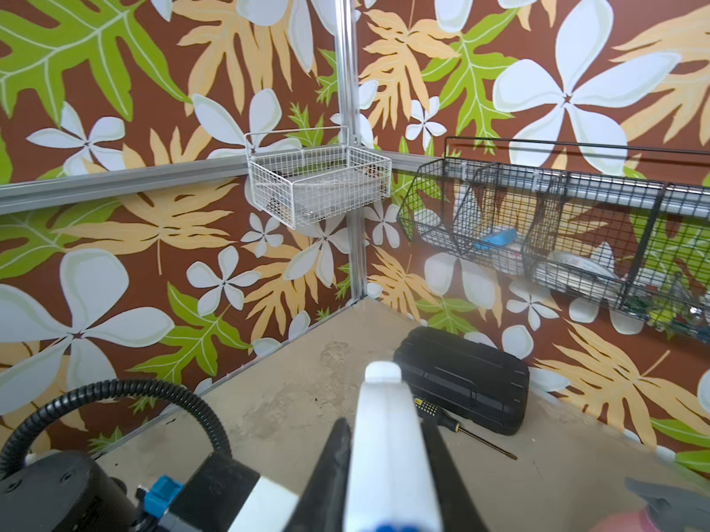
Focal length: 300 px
How far does the camera sit from pixel (87, 275)? (Unit: centimetres)
Answer: ~51.0 cm
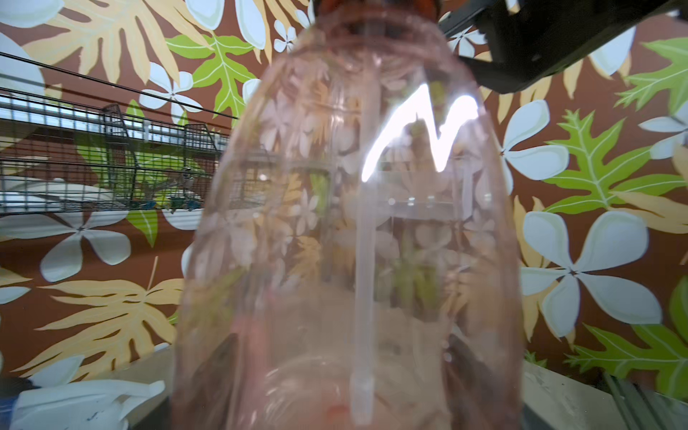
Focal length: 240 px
How far does the camera sit from pixel (125, 143)? (Unit: centimetres)
Answer: ~40.0 cm
